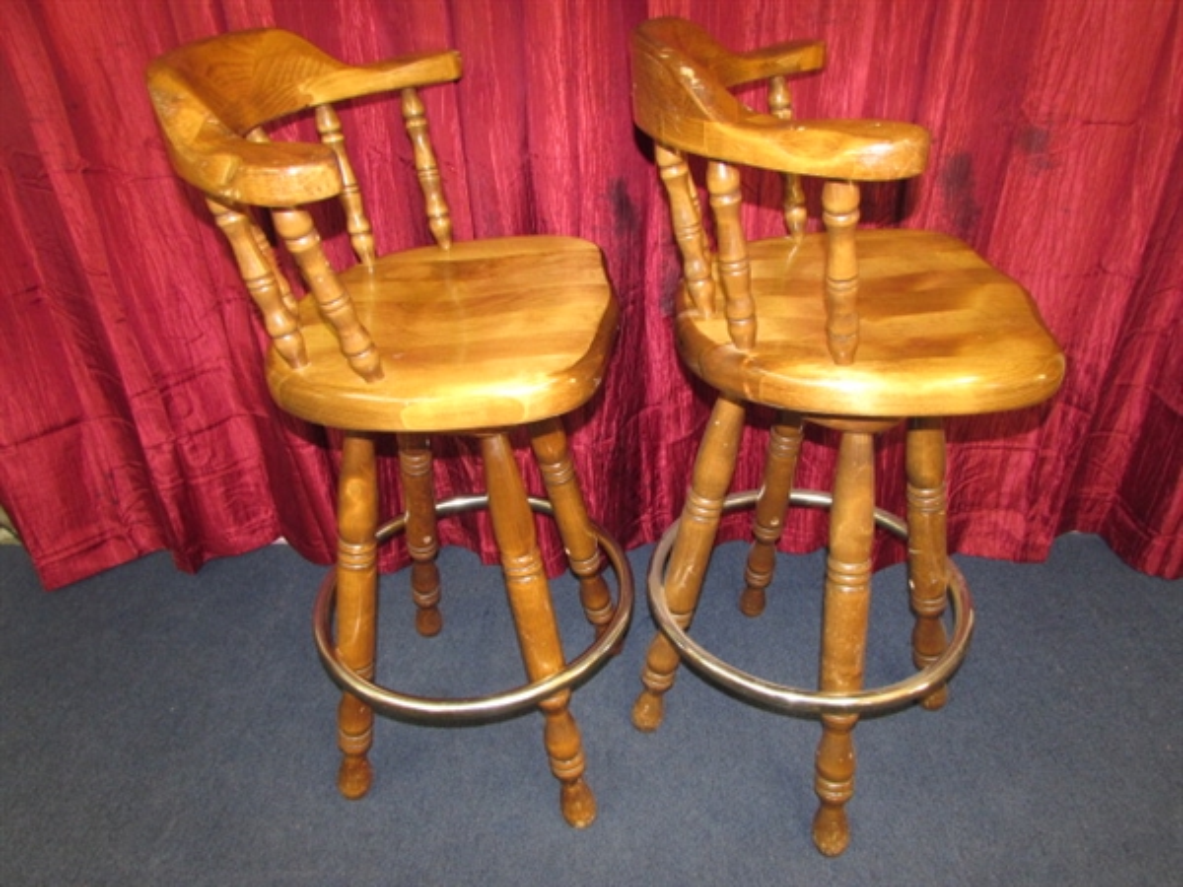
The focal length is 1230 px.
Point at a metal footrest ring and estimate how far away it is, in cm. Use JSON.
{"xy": [493, 700], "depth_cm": 159.3}
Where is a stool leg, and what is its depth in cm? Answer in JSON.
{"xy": [844, 633], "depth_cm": 157.1}
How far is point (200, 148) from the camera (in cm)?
125.2
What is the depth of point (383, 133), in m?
1.77
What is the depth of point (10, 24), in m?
1.67
